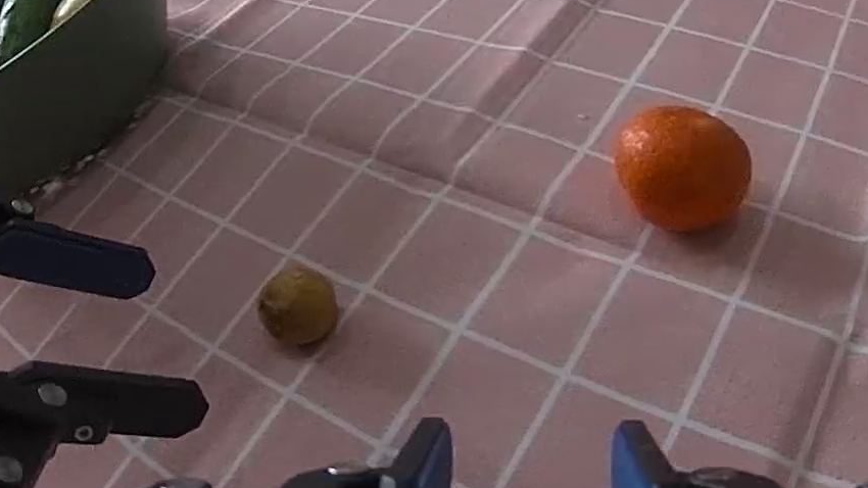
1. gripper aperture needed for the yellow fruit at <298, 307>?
2.7 centimeters
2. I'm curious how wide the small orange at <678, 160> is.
4.5 centimeters
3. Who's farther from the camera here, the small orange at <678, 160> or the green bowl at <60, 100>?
The green bowl
